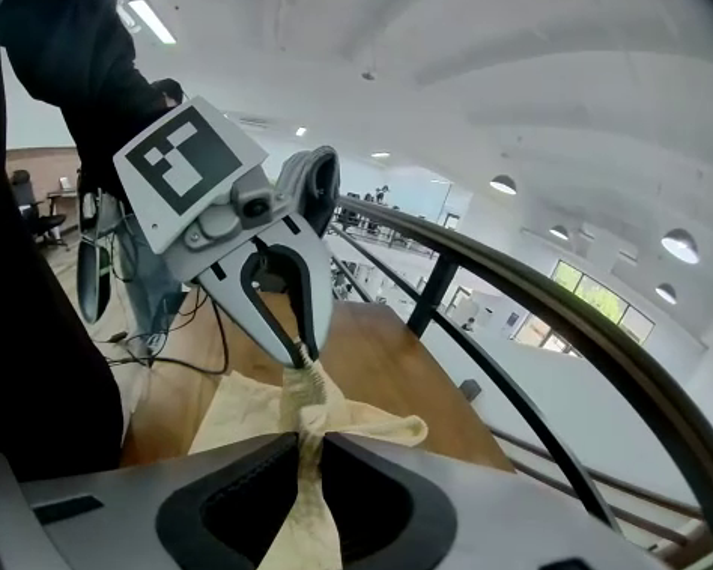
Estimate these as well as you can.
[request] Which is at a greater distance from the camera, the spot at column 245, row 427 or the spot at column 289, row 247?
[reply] spot at column 245, row 427
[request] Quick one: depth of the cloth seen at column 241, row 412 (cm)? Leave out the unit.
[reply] 24.5
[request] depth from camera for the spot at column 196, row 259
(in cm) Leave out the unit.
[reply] 13.3
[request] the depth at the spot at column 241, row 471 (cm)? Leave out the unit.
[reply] 4.9
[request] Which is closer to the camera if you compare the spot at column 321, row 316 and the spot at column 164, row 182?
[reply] spot at column 164, row 182
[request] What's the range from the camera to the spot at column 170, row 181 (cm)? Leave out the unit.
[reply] 10.2
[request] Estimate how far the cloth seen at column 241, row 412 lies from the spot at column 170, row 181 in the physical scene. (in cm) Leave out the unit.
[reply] 27.9
